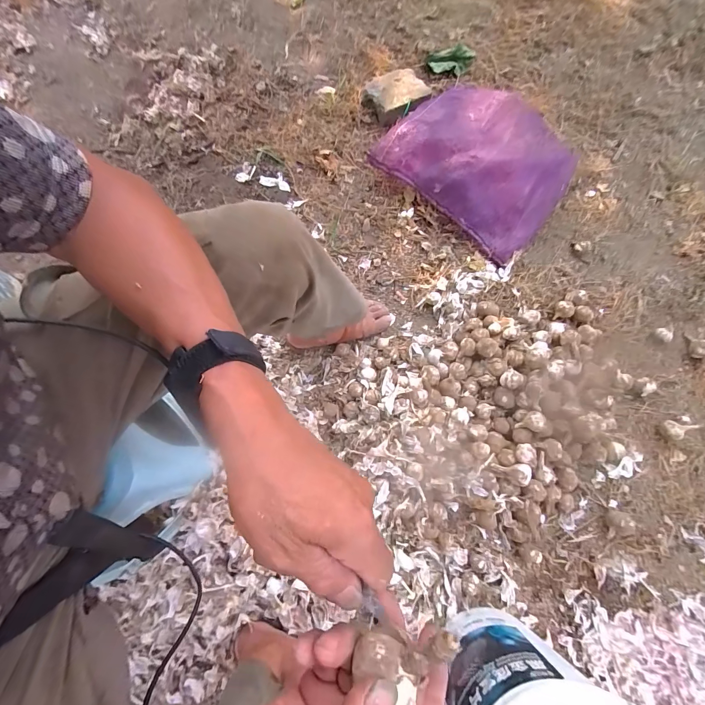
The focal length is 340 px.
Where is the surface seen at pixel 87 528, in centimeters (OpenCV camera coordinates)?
(-26.0, 17.3, 32.9)

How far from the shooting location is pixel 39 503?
0.245 m

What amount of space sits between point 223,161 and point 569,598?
4.437ft

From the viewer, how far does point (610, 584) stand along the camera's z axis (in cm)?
65.8

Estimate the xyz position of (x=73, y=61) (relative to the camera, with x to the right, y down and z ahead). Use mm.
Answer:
(-924, -964, 1111)

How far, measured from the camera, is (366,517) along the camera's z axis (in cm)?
20.1

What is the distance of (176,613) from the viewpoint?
62.2 centimetres

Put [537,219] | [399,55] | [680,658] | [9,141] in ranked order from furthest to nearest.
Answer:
[399,55] → [537,219] → [680,658] → [9,141]

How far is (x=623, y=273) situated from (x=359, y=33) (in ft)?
3.565

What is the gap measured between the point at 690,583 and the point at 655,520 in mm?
117

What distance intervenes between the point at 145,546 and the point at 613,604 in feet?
2.733

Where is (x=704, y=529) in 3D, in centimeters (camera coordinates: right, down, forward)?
(71.5, 36.0, 68.2)

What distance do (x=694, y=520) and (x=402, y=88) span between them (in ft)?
4.067

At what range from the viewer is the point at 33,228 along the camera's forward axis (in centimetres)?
22.0

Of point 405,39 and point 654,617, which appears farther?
point 405,39

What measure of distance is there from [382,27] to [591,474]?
1.392 metres

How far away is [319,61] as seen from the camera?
1049 millimetres

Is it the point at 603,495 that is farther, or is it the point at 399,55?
the point at 399,55

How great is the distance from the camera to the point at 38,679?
0.295m

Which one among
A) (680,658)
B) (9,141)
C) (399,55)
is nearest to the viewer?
(9,141)

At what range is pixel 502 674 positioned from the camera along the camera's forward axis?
461 mm

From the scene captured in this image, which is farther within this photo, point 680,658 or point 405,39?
point 405,39

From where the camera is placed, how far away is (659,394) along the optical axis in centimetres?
75.6
